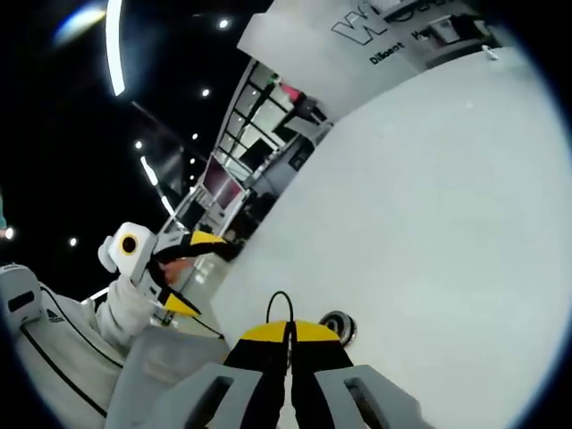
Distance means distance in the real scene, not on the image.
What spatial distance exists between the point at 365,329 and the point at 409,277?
0.067 metres

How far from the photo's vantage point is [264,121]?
347.4cm

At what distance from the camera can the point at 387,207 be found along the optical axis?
0.246m

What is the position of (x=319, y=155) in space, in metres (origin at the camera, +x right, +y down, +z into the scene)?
(0.132, -0.305, 0.760)

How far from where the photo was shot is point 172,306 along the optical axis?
0.660 ft

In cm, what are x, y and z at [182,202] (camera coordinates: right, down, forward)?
(-302.6, -71.2, 478.4)

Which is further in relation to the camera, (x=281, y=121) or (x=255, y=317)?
(x=281, y=121)

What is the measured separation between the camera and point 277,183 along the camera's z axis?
7.803ft

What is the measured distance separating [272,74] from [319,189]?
3.171 m

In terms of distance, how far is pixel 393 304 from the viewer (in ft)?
0.496

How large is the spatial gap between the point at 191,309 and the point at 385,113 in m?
0.735

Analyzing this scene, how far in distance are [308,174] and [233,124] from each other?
4.160 m

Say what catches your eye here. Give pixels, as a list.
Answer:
- ring [279,308]

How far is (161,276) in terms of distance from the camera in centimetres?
24.3

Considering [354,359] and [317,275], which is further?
[317,275]

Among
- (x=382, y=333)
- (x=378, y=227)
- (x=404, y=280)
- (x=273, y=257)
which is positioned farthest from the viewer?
(x=273, y=257)

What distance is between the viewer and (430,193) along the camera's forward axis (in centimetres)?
19.1

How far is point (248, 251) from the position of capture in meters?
0.628
